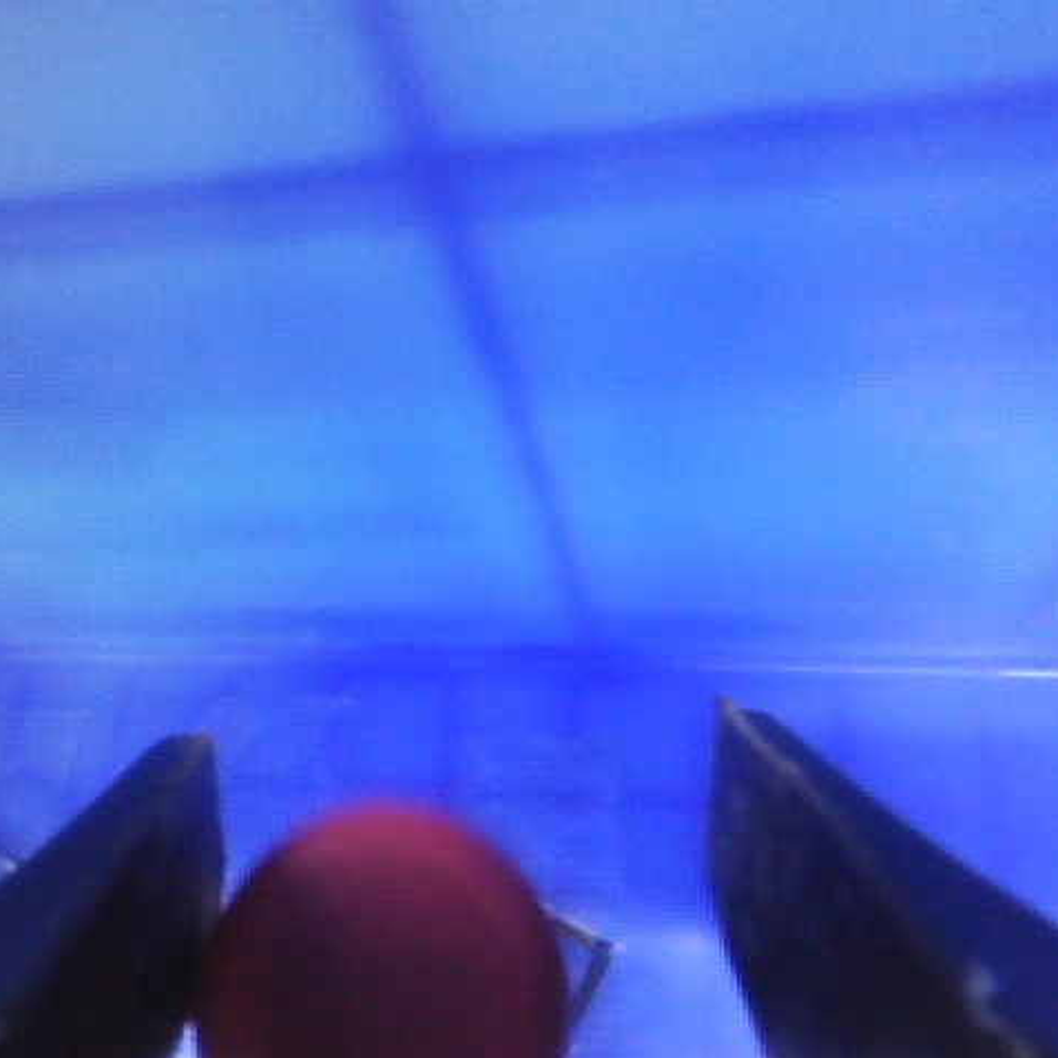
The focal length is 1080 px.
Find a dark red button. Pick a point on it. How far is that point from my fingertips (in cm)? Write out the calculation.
Where the fingertips would meet: at (465, 802), depth ≈ 11.7 cm
Dark red button: at (384, 928), depth ≈ 10.0 cm
Forward = object depth − fingertip depth = 10.0 − 11.7 = -1.7 cm
Right of the fingertips ≈ -0.8 cm
Down from the fingertips ≈ 0.7 cm
Total distance = √(forward² + right² + down²) = √((-1.7)² + (-0.8)² + 0.7²) = 2.0 cm
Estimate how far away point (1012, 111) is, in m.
0.080
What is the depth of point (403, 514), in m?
0.151
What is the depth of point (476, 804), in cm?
18.8
